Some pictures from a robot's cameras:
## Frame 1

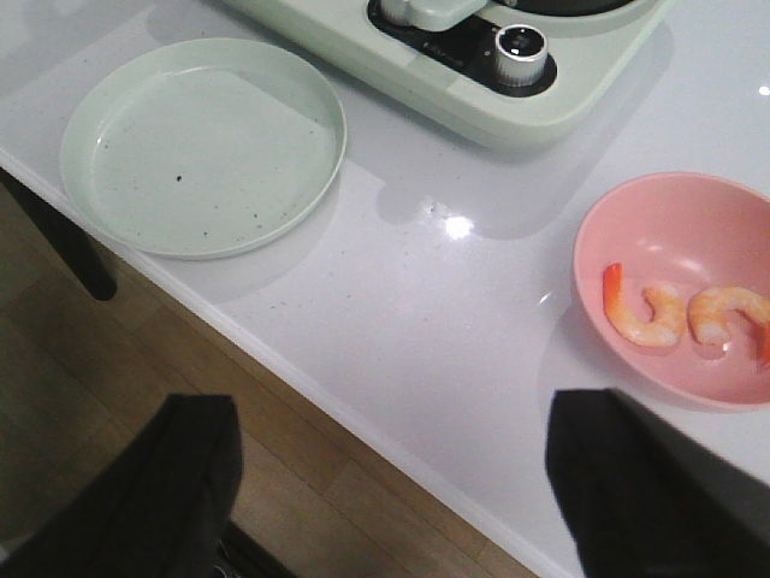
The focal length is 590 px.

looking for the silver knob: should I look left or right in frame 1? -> right
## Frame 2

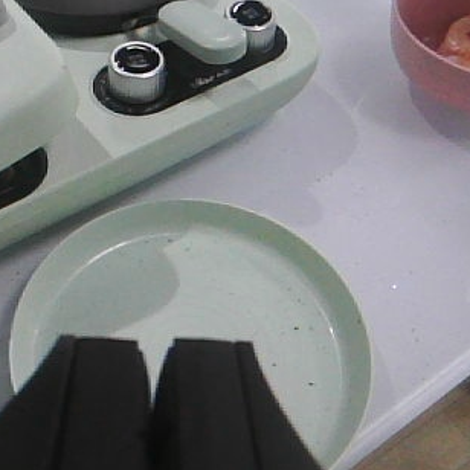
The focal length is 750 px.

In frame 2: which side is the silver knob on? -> left
